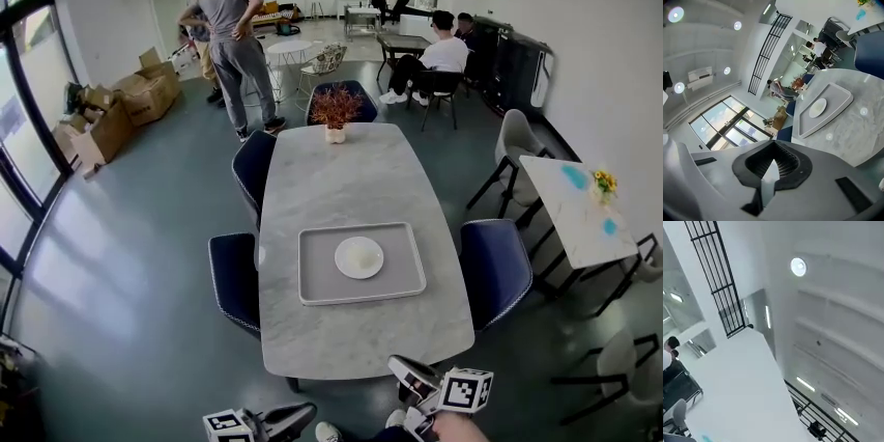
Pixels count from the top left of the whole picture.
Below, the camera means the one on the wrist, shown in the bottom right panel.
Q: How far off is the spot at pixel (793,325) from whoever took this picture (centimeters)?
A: It's roughly 673.9 centimeters from the lens.
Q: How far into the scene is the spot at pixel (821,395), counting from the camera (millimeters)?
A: The camera is 6623 millimeters from the spot at pixel (821,395).
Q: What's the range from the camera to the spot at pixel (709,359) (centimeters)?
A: Estimated at 417.3 centimeters.
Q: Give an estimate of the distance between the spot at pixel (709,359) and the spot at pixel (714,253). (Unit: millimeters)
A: Roughly 2860 millimeters in a straight line.
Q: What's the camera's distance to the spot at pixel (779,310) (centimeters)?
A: 619.0 centimeters from the camera.
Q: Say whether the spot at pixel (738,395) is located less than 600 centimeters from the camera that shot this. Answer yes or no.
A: yes
